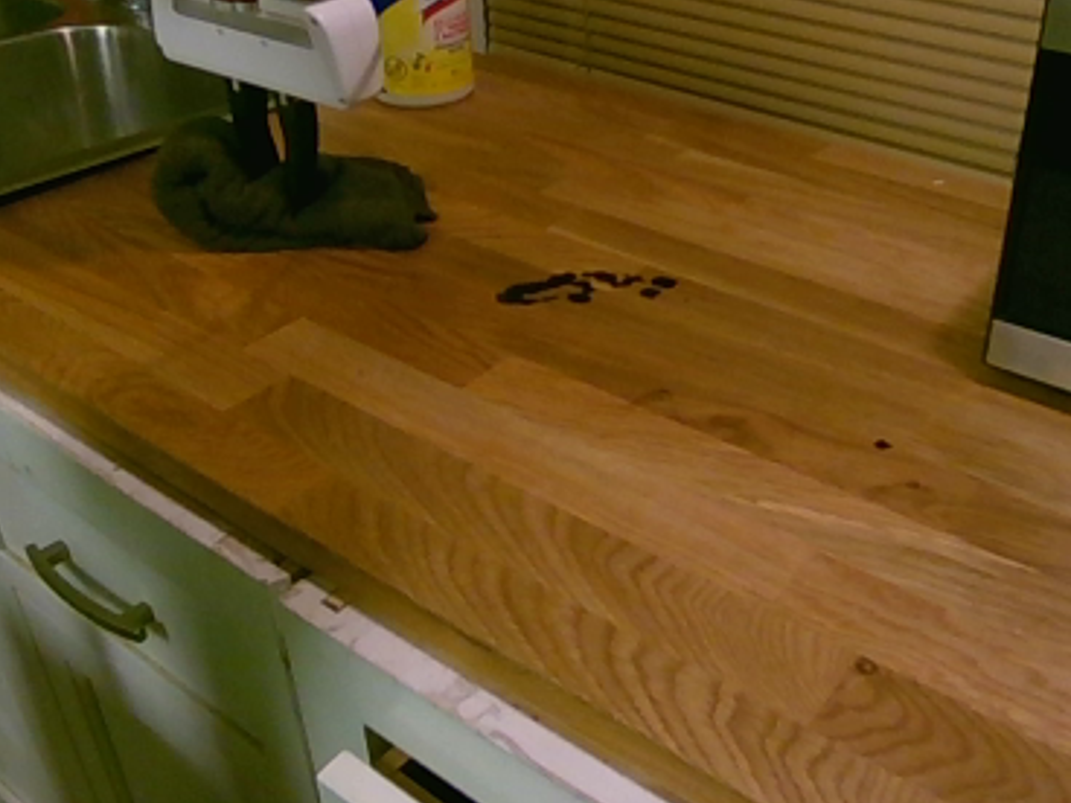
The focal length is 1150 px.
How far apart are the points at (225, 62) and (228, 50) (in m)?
0.011
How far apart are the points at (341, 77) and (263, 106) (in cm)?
12.5
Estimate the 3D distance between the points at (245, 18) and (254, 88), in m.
0.060
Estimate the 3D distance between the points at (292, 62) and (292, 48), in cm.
1.1
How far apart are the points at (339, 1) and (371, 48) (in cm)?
3.5
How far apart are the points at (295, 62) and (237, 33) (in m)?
0.058
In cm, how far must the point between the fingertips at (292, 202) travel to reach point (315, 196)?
2.8
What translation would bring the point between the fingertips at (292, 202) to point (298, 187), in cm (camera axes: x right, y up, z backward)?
1.3, 0.8, 3.0
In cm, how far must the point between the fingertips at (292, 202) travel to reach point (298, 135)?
7.4
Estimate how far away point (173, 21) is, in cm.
83.4
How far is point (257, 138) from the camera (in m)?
0.851
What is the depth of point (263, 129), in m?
0.853
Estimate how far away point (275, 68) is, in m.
0.790
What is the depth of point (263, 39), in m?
0.785
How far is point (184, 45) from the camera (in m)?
0.837
